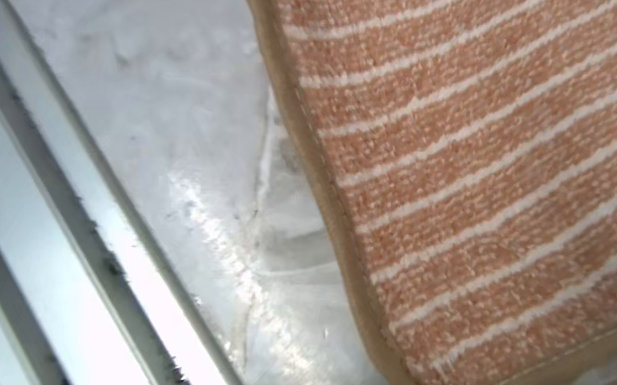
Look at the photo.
What is the direct line distance between point <155, 19> and point <338, 99>? Measure in metres. Round it. -> 0.07 m
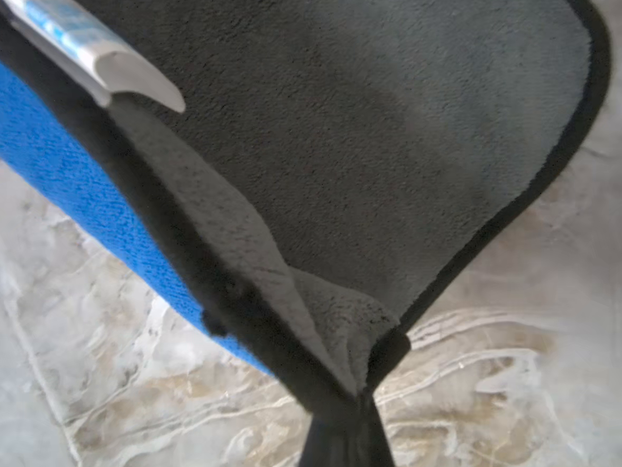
What is the direct line distance between point <85, 284> and point <40, 329>? Measure in metres. Round it. -> 0.04 m
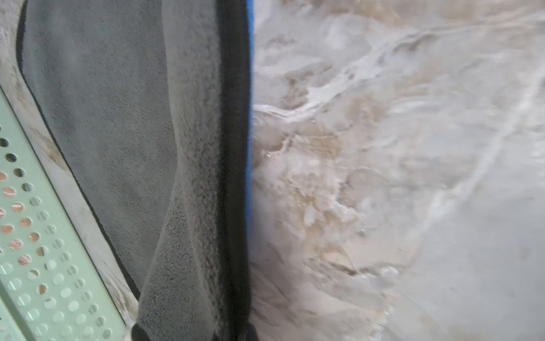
What is the direct line distance between point <136, 299> and point <516, 214>? Measure in metres. Round it. -> 0.29 m
